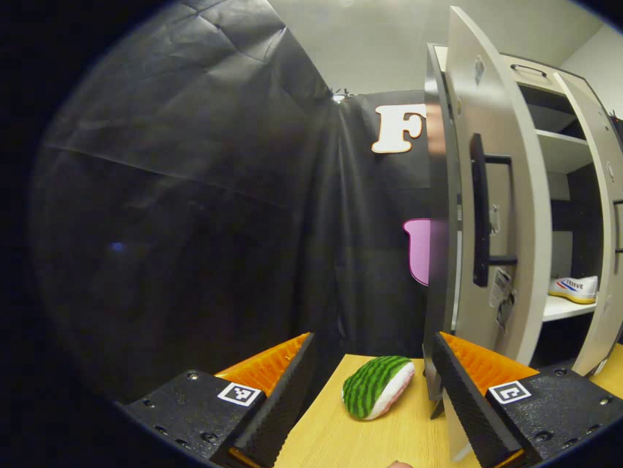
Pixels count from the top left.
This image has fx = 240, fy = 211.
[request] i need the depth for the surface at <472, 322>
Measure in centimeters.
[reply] 22.5 cm
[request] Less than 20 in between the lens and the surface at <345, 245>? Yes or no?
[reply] no
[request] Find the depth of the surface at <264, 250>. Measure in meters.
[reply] 0.534 m
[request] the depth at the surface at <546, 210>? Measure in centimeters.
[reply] 9.5 cm
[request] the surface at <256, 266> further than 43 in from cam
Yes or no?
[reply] no
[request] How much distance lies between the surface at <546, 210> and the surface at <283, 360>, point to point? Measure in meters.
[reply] 0.196 m
